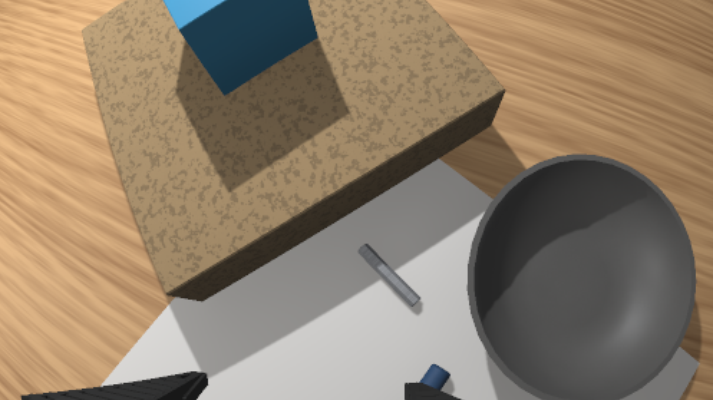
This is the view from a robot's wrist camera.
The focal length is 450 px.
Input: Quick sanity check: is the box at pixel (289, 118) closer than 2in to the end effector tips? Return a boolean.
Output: false
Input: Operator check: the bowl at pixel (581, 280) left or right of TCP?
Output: right
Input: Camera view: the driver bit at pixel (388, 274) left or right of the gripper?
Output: right
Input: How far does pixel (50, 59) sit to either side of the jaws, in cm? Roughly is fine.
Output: 24cm left
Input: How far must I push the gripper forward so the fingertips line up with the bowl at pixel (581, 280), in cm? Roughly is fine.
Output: 8cm
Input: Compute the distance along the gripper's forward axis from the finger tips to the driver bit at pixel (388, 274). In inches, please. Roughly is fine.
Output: 3in
